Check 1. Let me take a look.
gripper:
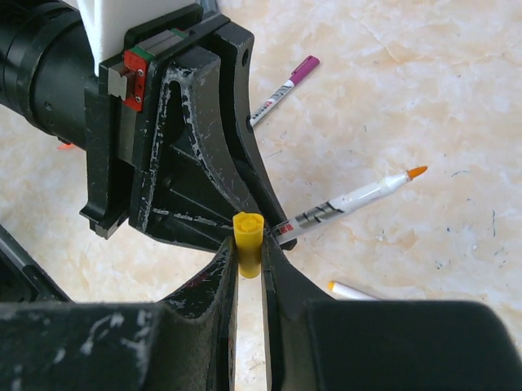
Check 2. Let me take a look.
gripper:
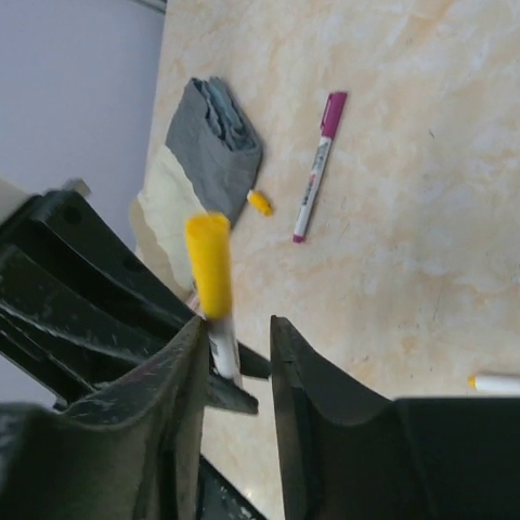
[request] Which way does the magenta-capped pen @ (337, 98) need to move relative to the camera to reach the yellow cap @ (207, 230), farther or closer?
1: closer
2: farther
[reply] 1
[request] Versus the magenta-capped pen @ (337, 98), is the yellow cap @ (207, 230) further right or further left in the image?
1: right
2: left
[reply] 2
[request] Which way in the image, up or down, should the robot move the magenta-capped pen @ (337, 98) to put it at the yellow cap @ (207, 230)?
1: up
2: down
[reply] 2
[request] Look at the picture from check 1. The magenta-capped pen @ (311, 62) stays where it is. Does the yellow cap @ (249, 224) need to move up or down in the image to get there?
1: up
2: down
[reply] 1
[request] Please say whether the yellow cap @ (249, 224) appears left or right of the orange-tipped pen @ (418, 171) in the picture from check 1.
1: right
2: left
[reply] 2
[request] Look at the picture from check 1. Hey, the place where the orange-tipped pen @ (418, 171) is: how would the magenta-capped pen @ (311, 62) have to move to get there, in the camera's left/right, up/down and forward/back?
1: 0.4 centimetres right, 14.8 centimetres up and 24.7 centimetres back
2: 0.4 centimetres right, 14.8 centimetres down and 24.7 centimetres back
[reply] 2
